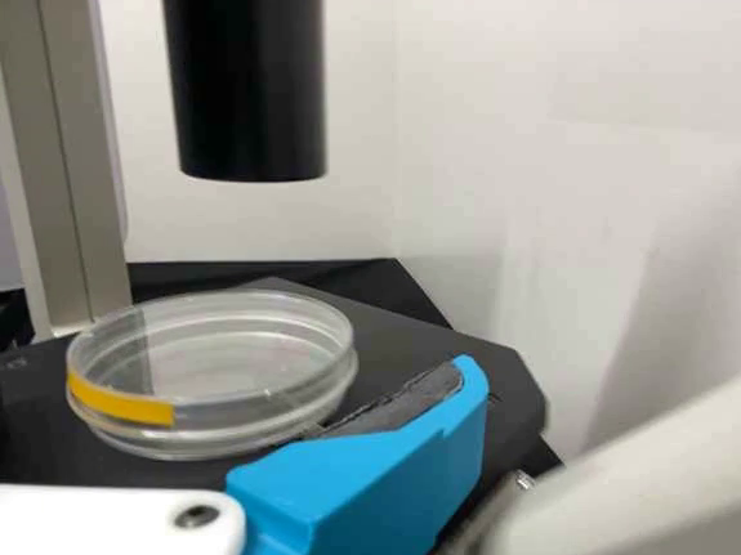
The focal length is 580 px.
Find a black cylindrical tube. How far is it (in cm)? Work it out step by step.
Pixel: (245, 57)
Edges: (173, 91), (323, 89)
Apparent span = √((323 − 173)² + (91 − 89)²) = 150 px
True span ≈ 4.4 cm
Distance = focal length × true span ÷ apparent span = 580 × 4.4 ÷ 150 = 17.0 cm
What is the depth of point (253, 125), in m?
0.173
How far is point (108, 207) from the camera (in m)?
0.300
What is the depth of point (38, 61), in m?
0.259
